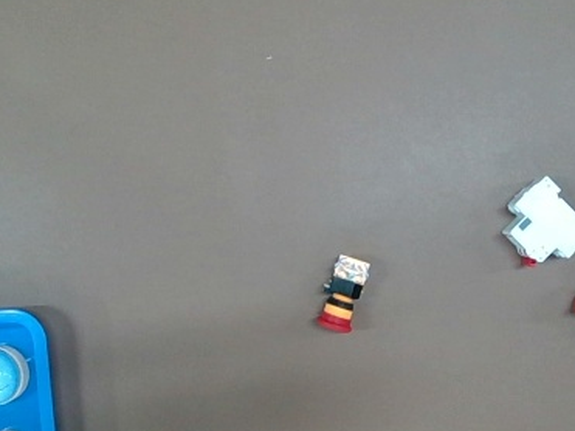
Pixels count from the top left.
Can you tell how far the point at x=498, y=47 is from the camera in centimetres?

Roughly 61.5 centimetres

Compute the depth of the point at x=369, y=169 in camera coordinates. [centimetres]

Roughly 62.9 centimetres

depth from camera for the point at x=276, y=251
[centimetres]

Roughly 64.0 centimetres

